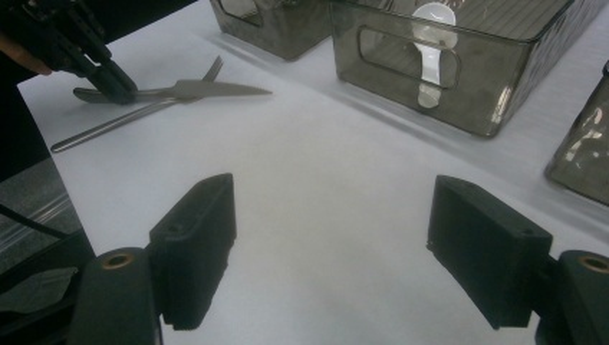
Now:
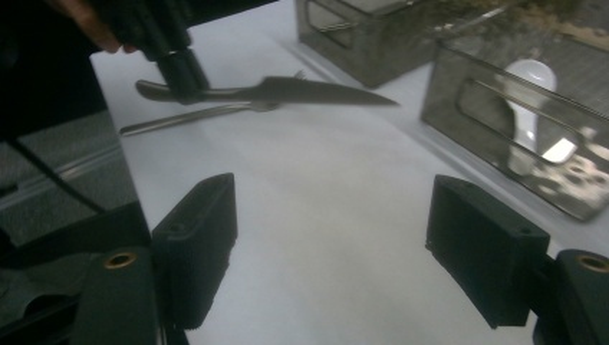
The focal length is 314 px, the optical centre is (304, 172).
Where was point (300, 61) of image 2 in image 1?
[225, 49]
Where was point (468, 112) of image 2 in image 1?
[372, 60]
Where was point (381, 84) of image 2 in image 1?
[301, 54]
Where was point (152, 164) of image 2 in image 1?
[86, 173]
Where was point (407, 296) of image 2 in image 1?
[331, 239]
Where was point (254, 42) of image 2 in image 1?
[180, 41]
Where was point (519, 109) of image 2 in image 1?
[425, 49]
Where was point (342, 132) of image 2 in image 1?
[266, 106]
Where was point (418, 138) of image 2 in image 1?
[338, 96]
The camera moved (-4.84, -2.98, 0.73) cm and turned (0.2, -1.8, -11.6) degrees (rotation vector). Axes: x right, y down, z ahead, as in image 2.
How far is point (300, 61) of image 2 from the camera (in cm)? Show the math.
Match in image 1: (225, 49)
Lens distortion: small
Without the rotation = (225, 49) rotated by (-0.2, 1.8, 11.6) degrees = (261, 39)
Shift in x = 261 − 300 = -39 px
Pixels from centre = 261 − 304 = -43 px
Depth = (focal length × move right − pixels from centre × move ahead) ÷ shift = (314 × (-4.84) − (-43) × 0.73) ÷ (-39) = (-1519.76 − (-31.39)) ÷ (-39) = -1488.37 ÷ (-39) = 38.2 cm
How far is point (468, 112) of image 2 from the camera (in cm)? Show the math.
Match in image 1: (372, 60)
Lens distortion: small
Without the rotation = (372, 60) rotated by (-0.2, 1.8, 11.6) degrees = (404, 77)
Shift in x = 404 − 468 = -64 px
Pixels from centre = 404 − 304 = 100 px
Depth = (focal length × move right − pixels from centre × move ahead) ÷ shift = (314 × (-4.84) − 100 × 0.73) ÷ (-64) = (-1519.76 − 73) ÷ (-64) = -1592.76 ÷ (-64) = 24.9 cm
